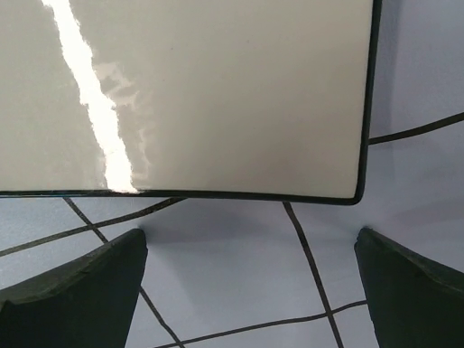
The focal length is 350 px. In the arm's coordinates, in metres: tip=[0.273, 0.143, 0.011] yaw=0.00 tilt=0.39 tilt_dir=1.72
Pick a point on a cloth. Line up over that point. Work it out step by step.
Cloth: pixel (253, 277)
Where the gripper would land: (251, 229)
Gap right in the image ≈ 0.000 m
Gap up in the image ≈ -0.027 m
Image right, in the arm's axes = (cos(yaw), sin(yaw)) = (cos(0.00), sin(0.00)) = (1.000, 0.000)
Image up, in the arm's axes = (-sin(yaw), cos(yaw)) = (0.000, 1.000)
Move = gap right * image right + gap up * image up = 0.000 * (1.000, 0.000) + (-0.027) * (0.000, 1.000) = (0.000, -0.027) m
Goal = tip + move = (0.273, 0.143) + (0.000, -0.027) = (0.273, 0.116) m
Distance to move = sqrt(0.000^2 + (-0.027)^2) = 0.027 m
Lined up already (within 0.02 m)? 0.027 >= 0.02, so no
